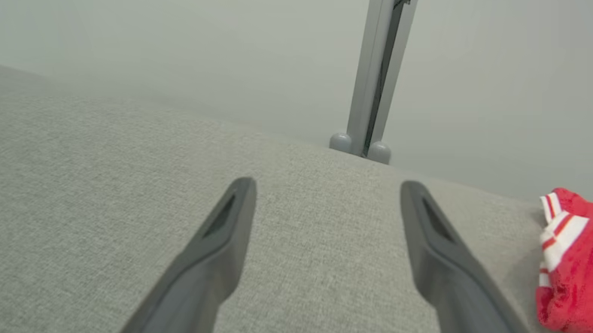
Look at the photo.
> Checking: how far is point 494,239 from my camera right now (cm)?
It's 26.2 centimetres away.
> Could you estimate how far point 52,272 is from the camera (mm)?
About 197 millimetres from the camera.
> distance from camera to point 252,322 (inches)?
About 7.2 inches.
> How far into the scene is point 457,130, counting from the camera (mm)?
576 millimetres.
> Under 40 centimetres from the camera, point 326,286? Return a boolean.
True
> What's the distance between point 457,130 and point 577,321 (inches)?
Around 17.3 inches.
